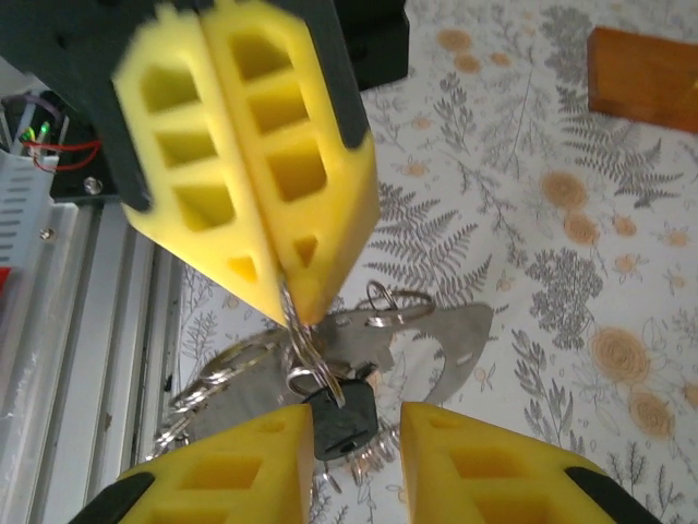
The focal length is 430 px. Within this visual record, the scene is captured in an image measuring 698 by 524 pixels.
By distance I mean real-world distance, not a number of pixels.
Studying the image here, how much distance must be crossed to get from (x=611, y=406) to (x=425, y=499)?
0.911 ft

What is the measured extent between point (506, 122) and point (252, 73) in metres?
0.375

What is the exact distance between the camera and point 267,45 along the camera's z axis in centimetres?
8.4

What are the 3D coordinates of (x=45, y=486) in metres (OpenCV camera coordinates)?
(-0.180, 0.132, 0.247)

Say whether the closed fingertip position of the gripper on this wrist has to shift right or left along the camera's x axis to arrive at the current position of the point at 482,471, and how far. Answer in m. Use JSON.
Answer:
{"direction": "right", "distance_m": 0.021}

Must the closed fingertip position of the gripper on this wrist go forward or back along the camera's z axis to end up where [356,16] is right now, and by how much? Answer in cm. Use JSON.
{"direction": "forward", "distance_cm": 2.6}

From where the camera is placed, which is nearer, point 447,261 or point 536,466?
point 536,466

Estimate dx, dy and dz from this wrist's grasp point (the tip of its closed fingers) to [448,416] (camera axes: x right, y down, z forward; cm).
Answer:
(1.7, -0.6, -1.1)

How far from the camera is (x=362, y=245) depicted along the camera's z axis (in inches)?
3.87

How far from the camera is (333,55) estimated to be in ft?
0.269

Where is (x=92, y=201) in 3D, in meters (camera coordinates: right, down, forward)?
(-0.208, -0.048, 0.337)

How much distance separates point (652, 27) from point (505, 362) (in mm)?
467

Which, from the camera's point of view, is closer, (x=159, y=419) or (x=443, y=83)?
(x=159, y=419)

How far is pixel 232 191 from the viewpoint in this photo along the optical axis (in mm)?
82

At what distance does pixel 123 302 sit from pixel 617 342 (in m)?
0.359

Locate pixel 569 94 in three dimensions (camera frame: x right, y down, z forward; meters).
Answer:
(0.223, -0.171, 0.431)

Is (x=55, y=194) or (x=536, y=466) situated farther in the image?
(x=55, y=194)

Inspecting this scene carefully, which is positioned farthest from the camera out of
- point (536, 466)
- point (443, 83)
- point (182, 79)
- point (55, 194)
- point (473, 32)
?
point (473, 32)

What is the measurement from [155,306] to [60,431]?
0.312 ft

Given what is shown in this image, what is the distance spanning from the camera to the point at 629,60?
0.435 meters

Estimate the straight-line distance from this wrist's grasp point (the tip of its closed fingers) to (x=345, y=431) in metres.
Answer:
0.020

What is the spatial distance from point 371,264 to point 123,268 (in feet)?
0.613

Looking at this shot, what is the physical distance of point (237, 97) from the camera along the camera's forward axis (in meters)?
0.082

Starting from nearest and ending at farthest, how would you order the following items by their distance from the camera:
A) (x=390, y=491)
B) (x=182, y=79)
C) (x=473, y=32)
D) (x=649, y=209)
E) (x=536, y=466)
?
(x=536, y=466), (x=182, y=79), (x=390, y=491), (x=649, y=209), (x=473, y=32)

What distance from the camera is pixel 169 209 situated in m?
0.083

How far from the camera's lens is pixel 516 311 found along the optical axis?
314 mm

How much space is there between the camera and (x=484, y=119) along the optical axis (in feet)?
1.341
